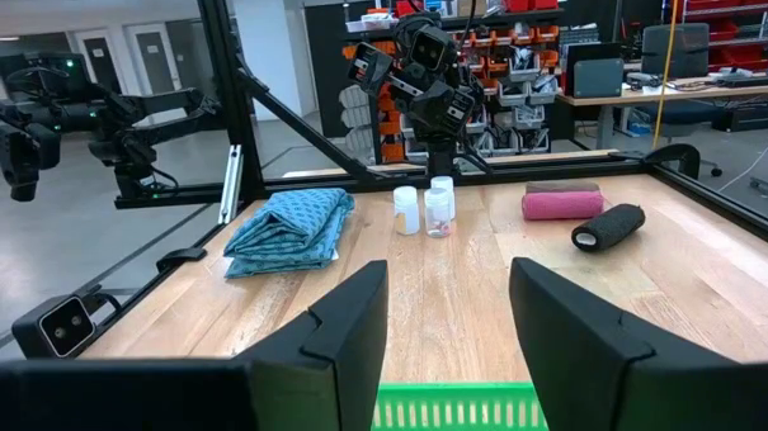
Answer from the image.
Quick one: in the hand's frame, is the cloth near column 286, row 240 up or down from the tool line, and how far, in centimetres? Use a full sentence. The up/down offset of the cloth near column 286, row 240 from the tool axis, in the gripper's frame, is 15.9 cm down.
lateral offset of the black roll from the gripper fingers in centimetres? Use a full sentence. The left/right displacement of the black roll relative to the tool tip is 20.6 cm to the right.
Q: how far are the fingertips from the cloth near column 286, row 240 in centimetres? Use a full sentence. The separation between the fingertips and the cloth near column 286, row 240 measures 42.3 cm.
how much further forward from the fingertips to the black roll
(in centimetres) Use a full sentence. Depth-wise, along the approach, the black roll lies in front of the fingers by 33.0 cm.
